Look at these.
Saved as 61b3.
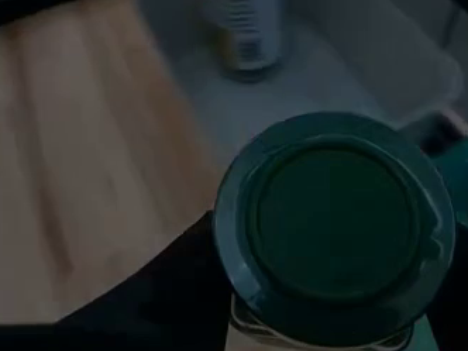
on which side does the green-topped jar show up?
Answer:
right
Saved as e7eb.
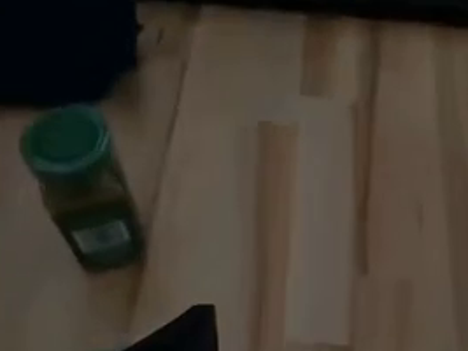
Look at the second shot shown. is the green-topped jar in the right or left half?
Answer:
left
